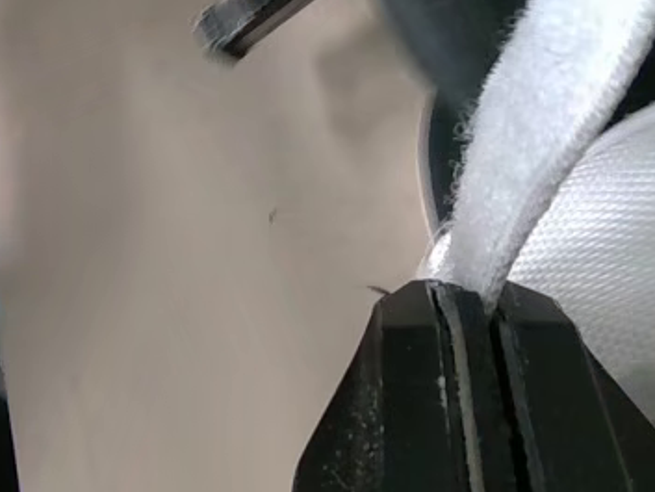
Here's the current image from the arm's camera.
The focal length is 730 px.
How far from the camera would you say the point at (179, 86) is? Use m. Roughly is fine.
0.22
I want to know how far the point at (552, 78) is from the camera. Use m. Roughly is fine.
0.07
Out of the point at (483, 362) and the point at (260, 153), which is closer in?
point at (483, 362)
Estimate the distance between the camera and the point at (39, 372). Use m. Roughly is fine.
0.23
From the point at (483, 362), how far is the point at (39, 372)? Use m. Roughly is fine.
0.19
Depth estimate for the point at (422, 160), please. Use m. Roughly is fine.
0.17
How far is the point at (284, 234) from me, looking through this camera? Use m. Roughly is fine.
0.19
